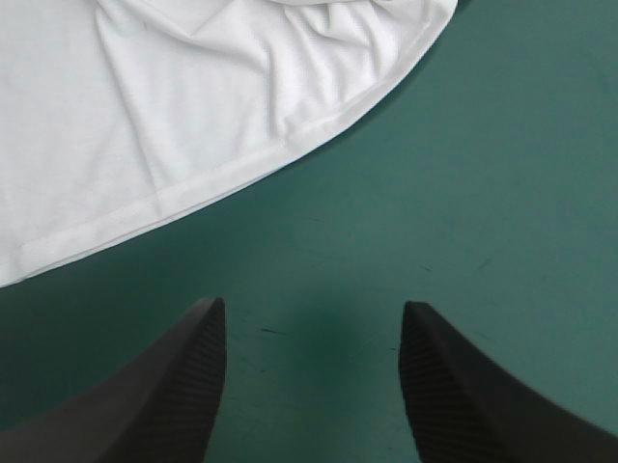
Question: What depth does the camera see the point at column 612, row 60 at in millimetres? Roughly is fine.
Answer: about 336mm

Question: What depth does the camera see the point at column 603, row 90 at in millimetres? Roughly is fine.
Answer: about 331mm

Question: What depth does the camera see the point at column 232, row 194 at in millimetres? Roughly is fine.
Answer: about 322mm

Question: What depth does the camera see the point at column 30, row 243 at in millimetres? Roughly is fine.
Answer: about 315mm

